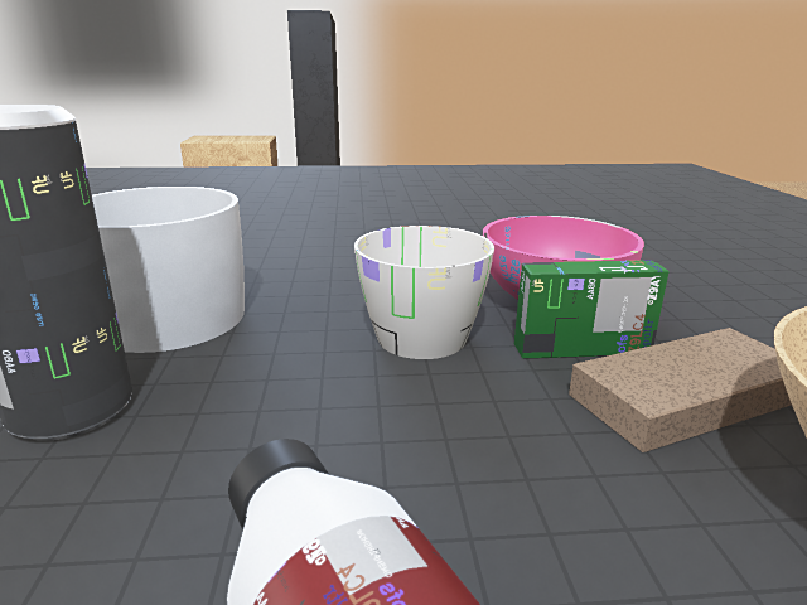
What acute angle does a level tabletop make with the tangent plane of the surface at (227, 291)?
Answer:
86°
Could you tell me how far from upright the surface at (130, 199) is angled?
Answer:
0°
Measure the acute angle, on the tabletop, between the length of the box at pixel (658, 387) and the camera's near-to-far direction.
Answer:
67°
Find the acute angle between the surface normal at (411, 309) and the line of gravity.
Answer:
78°
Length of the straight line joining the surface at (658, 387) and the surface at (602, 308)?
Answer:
2.5 inches
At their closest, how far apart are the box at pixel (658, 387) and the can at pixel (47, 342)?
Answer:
8.3 inches
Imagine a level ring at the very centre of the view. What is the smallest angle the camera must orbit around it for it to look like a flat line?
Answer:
23°
